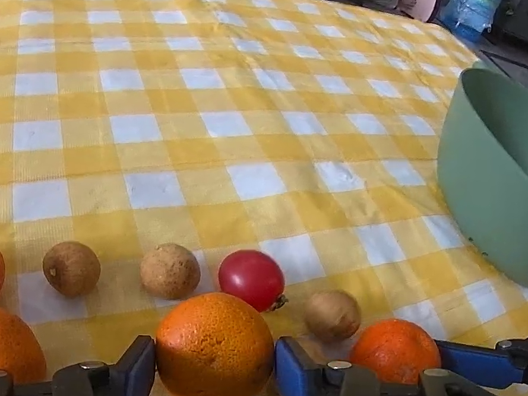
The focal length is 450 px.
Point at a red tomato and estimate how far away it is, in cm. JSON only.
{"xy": [252, 279], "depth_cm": 20.0}
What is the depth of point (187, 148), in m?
0.273
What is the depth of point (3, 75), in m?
0.282
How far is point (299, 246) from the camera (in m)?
0.244
